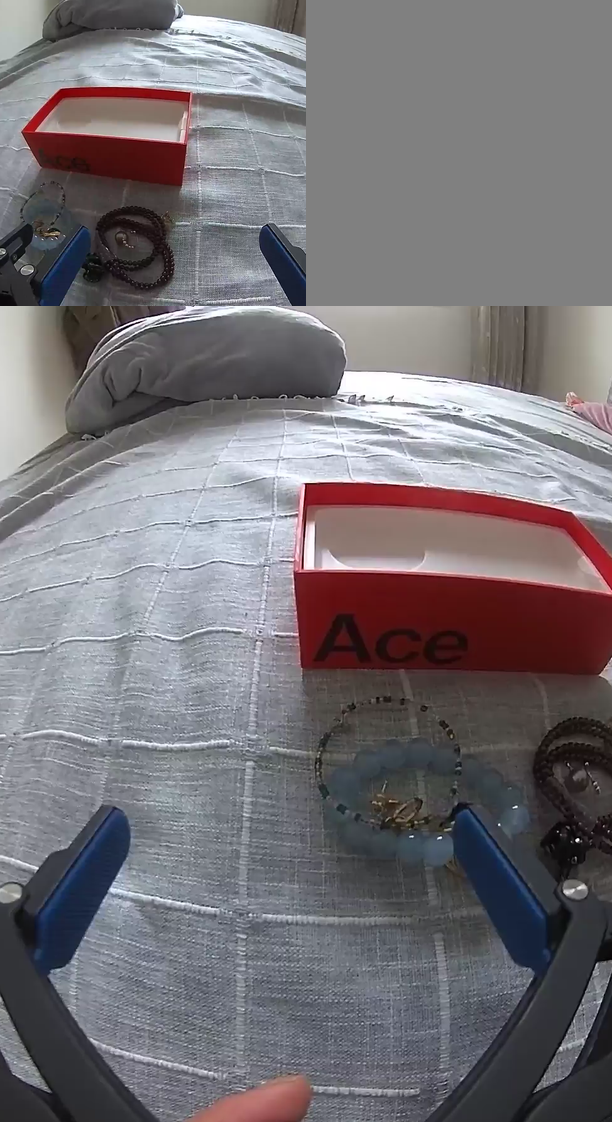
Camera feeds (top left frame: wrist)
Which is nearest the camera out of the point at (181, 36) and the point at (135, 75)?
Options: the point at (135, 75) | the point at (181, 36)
the point at (135, 75)
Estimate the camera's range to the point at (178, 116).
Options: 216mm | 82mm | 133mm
216mm
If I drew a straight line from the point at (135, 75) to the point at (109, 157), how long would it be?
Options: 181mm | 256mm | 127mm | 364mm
256mm
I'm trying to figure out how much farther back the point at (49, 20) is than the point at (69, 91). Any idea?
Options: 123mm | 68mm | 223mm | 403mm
403mm
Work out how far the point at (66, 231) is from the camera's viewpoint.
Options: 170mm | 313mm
170mm
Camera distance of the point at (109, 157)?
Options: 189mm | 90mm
189mm
